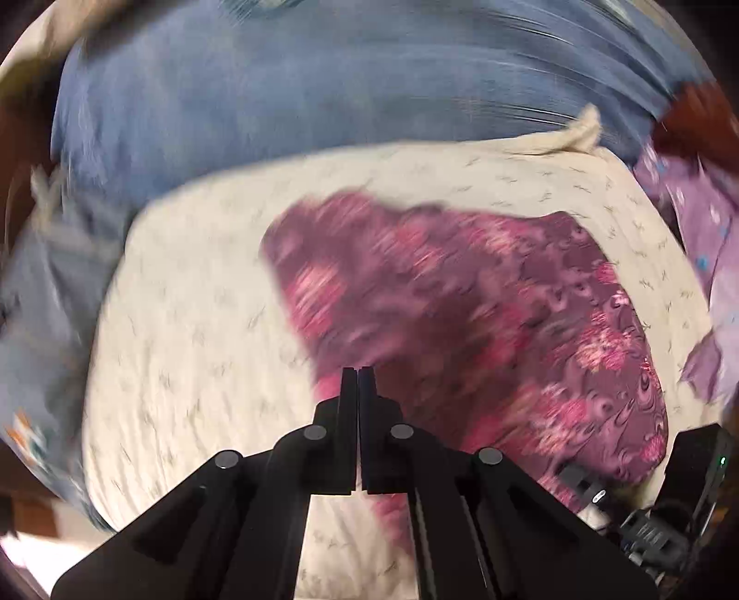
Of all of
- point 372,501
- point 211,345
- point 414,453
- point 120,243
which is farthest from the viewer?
point 120,243

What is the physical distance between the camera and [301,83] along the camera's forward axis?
0.946 feet

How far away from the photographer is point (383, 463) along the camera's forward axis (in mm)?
70

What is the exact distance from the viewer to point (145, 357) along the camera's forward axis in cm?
22.4

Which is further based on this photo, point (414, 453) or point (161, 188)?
point (161, 188)

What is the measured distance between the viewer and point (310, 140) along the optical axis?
1.139 ft

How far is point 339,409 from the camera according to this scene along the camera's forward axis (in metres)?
0.09

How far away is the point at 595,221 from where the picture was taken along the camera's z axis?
264 mm

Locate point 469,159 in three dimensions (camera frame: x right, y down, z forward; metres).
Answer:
(0.146, -0.196, 0.327)

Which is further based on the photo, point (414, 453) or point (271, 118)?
point (271, 118)

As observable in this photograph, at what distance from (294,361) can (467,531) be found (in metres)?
0.20

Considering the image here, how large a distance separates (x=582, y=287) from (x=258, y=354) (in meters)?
0.30

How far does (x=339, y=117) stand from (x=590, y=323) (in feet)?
1.25

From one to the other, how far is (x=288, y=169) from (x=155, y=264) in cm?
22.0

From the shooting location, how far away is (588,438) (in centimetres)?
14.2

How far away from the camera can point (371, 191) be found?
314 millimetres

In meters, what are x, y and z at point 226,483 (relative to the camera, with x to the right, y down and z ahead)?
(-0.034, 0.045, 0.056)

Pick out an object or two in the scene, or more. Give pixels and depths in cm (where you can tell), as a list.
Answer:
- soft purple-pink floral cloth garment (485, 313)
- bed (185, 323): 24.5 cm
